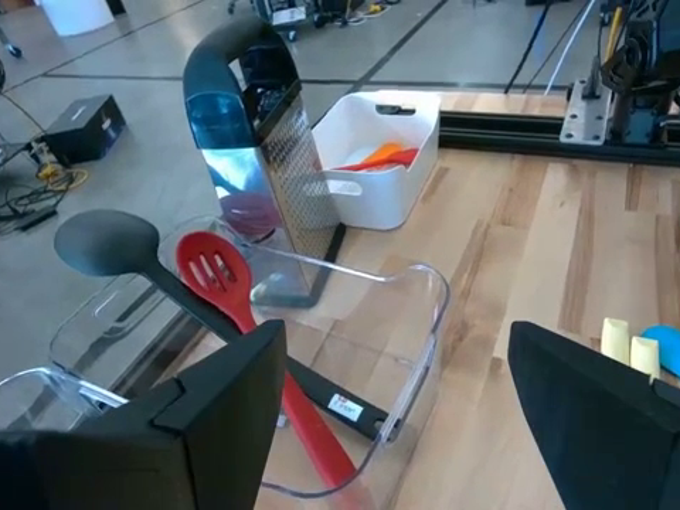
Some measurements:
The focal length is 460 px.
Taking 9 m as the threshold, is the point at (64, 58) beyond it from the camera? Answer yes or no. No.
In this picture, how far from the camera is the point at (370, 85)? That's 2.96 m.
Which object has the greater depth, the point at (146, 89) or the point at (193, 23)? Farther: the point at (193, 23)
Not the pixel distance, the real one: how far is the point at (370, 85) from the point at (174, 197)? About 1.44 m.
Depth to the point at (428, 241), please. The camera is 0.49 m from the point at (428, 241).
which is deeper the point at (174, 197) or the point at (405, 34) It would be the point at (405, 34).
